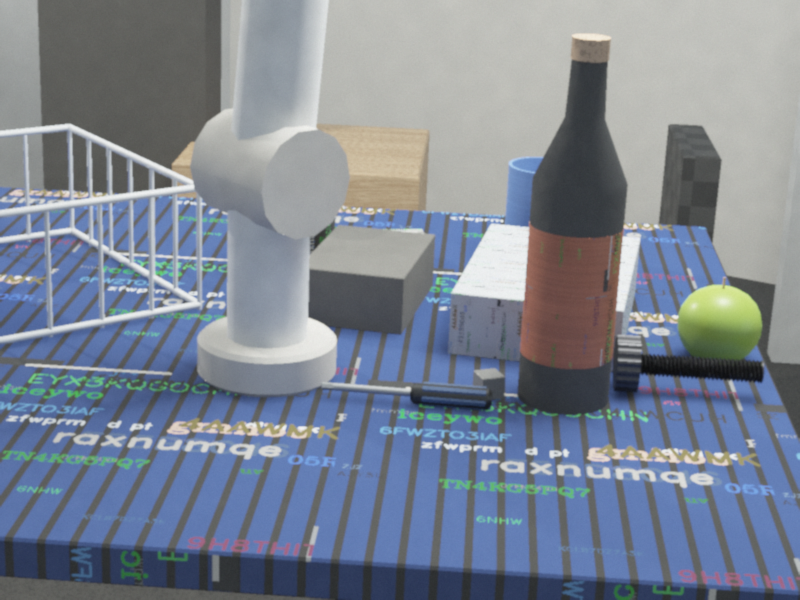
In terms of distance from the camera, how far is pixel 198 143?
49.52 inches

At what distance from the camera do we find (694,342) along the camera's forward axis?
1357mm

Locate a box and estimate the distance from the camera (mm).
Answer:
(370,278), 1407 mm

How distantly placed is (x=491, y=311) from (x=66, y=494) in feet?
1.426

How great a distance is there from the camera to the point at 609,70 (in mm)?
4394

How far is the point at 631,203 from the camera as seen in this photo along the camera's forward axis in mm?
4469

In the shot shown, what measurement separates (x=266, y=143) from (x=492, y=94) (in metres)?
3.442

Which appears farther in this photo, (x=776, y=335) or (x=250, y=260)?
(x=776, y=335)

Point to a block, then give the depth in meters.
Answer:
(490,381), 1.272 meters

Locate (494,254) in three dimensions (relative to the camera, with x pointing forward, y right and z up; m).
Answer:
(1.472, 0.090, 0.043)

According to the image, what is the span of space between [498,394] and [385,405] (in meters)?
0.096

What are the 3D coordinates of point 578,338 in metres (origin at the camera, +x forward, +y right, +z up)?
(1.235, 0.143, -0.031)

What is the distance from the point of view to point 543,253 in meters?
1.224

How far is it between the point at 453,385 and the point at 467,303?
0.401 ft

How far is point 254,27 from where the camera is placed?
3.947 feet

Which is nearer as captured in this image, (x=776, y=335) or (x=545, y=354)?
(x=545, y=354)

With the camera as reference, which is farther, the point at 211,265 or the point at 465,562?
the point at 211,265

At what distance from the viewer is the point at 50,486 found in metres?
1.094

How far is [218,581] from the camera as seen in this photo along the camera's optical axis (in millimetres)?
1019
